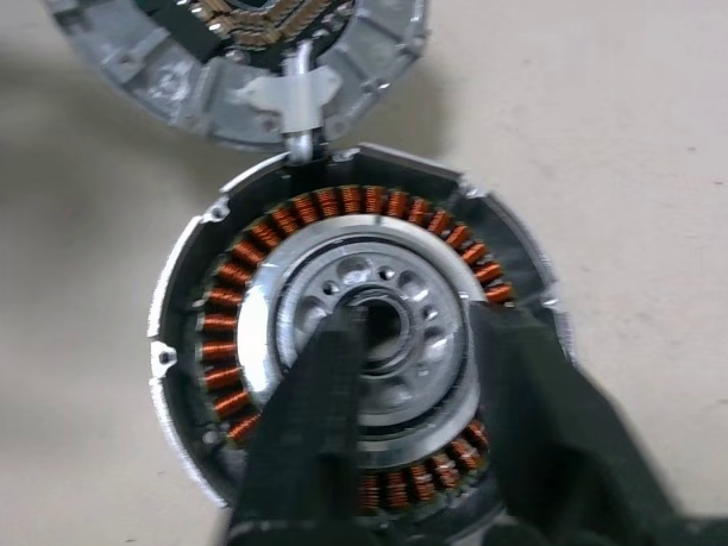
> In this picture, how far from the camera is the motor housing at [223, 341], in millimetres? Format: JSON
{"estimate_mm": 103}
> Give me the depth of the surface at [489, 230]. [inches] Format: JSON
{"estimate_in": 4.6}
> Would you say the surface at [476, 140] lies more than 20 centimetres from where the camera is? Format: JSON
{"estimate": false}
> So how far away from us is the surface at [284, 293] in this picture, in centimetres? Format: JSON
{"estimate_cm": 10.6}
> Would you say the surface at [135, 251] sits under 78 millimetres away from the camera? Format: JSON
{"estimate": false}
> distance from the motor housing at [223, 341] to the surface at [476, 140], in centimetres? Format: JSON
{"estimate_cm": 10.9}
